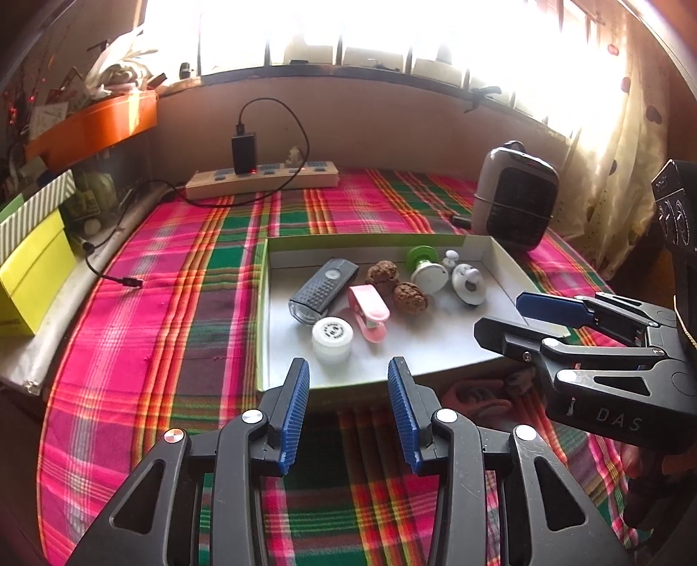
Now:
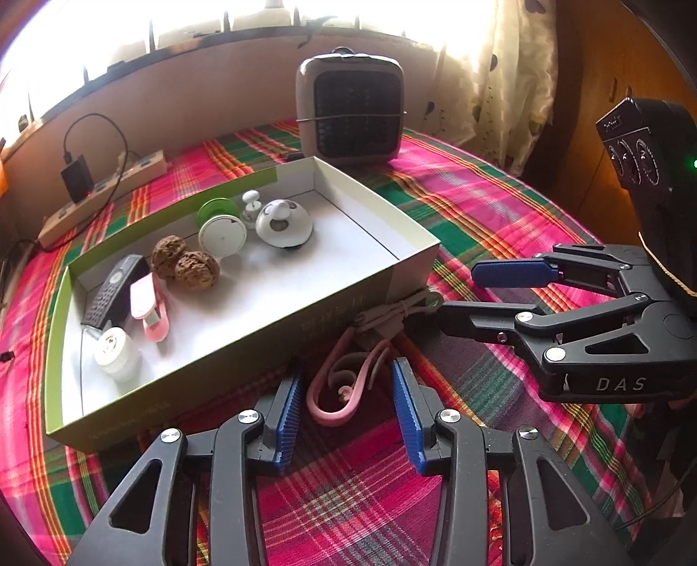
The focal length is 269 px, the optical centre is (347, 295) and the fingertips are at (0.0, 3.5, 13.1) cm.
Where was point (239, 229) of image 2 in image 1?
[444, 278]
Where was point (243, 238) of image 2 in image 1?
[442, 285]
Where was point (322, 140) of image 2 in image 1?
[491, 220]
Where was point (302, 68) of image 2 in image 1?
[492, 154]
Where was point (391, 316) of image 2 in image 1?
[528, 377]
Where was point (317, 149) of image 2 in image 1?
[486, 226]
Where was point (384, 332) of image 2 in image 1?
[523, 388]
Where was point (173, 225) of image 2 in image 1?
[377, 249]
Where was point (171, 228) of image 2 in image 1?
[376, 252]
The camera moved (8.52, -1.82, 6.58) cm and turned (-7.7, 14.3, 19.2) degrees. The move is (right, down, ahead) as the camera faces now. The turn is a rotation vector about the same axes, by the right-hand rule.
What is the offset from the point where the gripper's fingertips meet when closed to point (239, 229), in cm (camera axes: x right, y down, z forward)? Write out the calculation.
Match in image 1: (444, 278)
Lens distortion: too large to triangulate
Depth by eye ≈ 16.5 cm
Right of the camera ≈ -7.2 cm
Down from the camera ≈ -4.4 cm
Offset = (right, down, depth) - fingertips = (-7.2, -4.4, 16.5) - (0.0, 3.5, 13.1) = (-7.2, -7.9, 3.4) cm
Between the fingers? no
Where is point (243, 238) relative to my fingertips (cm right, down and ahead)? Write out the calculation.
Match in image 1: (442, 285)
Lens distortion: too large to triangulate
Depth by eye ≈ 17.2 cm
Right of the camera ≈ -7.1 cm
Down from the camera ≈ -3.9 cm
Offset = (right, down, depth) - fingertips = (-7.1, -3.9, 17.2) - (0.0, 3.5, 13.1) = (-7.1, -7.4, 4.1) cm
Between the fingers? no
